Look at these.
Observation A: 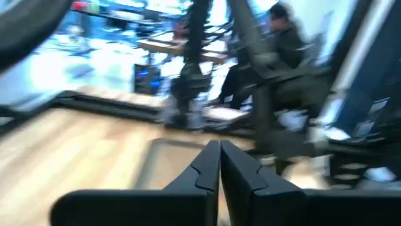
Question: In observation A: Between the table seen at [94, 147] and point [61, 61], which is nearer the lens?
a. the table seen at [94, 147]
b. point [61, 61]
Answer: a

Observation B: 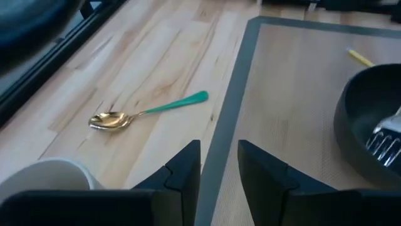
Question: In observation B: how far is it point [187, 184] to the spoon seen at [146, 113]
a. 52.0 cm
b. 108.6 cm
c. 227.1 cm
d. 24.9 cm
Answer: d

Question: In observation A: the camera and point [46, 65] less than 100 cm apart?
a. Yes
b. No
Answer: b

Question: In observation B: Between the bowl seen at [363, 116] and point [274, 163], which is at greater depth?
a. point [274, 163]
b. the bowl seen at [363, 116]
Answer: b

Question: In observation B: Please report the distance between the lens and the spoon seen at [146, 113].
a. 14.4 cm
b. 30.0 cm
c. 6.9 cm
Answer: b

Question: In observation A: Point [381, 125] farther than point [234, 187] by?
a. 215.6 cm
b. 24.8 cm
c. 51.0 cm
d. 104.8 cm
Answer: c

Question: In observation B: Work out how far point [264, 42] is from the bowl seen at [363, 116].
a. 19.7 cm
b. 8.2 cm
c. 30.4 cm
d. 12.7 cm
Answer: a

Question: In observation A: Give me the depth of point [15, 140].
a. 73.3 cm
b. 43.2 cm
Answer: b

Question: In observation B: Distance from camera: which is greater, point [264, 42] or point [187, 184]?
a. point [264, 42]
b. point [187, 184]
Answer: a

